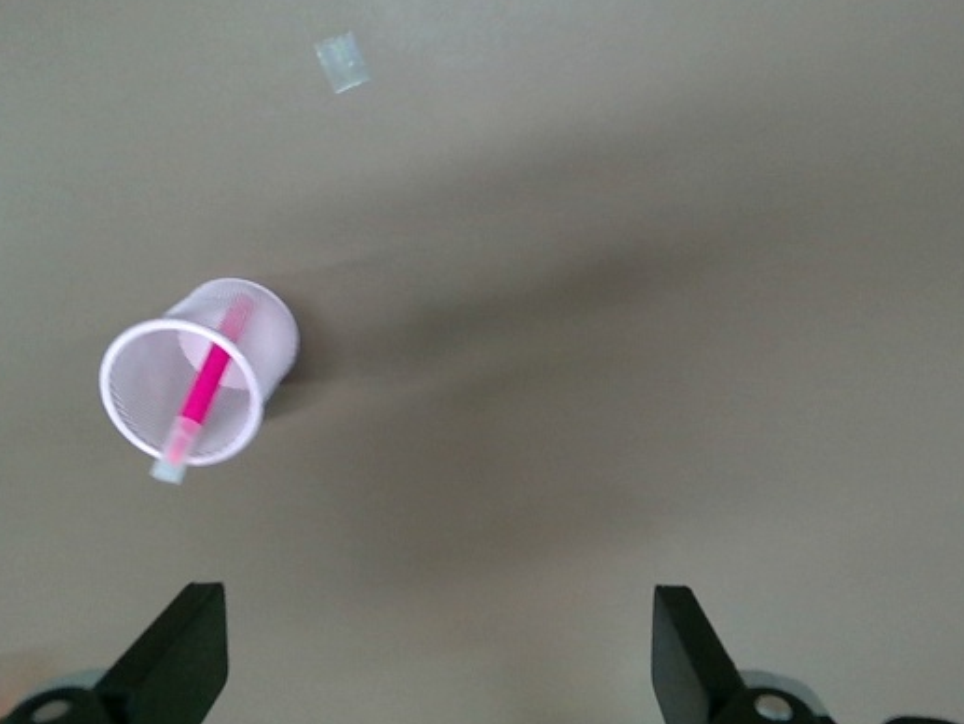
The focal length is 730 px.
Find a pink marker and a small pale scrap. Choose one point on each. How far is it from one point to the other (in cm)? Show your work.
Pink marker: pixel (170, 467), depth ≈ 41.4 cm
Small pale scrap: pixel (340, 56), depth ≈ 43.3 cm
Gap across the image ≈ 26.1 cm
Depth gap = 43.3 - 41.4 = 1.9 cm
Distance = √(gap across the image² + depth gap²) = √(26.1² + 1.9²) = 26.2 cm
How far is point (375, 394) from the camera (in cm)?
51.4
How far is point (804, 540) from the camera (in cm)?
55.5
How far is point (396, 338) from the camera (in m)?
0.499
